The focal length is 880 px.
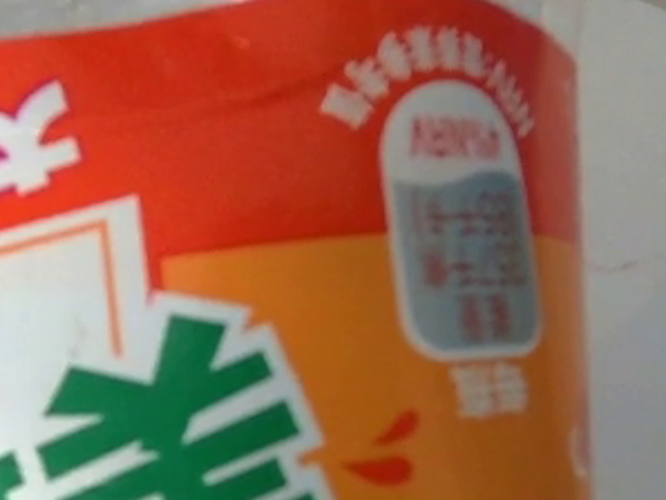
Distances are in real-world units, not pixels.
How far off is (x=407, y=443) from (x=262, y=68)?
22 mm

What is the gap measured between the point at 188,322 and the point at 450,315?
1.5 centimetres

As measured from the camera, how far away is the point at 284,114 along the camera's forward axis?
5.0cm

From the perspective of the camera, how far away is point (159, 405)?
46 millimetres

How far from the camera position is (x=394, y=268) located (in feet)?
0.167

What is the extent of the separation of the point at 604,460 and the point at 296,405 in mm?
240

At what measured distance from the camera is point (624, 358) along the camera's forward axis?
0.930 ft

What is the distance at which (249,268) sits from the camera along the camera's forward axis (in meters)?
0.048

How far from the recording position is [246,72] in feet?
0.163

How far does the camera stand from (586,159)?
1.036ft

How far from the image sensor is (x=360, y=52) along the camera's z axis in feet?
0.170

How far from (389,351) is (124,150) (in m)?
0.019

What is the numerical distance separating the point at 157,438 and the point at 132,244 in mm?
11

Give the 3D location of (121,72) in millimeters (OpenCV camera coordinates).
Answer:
(-12, -10, 49)

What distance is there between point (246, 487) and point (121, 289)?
1.3 centimetres

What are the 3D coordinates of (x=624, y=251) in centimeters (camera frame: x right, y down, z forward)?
(9.3, 0.1, 30.1)

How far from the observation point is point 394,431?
0.049m

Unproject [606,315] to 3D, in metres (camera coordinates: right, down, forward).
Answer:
(0.085, 0.021, 0.289)
